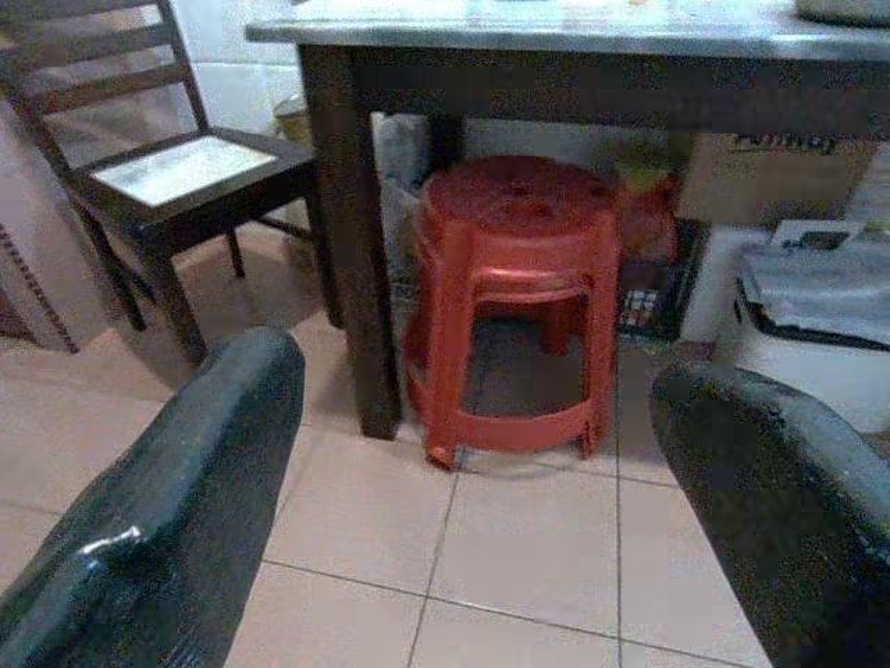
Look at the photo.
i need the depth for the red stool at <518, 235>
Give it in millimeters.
736 millimeters
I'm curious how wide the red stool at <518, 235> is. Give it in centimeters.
29.6 centimeters
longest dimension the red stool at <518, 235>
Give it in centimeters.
46.8 centimeters
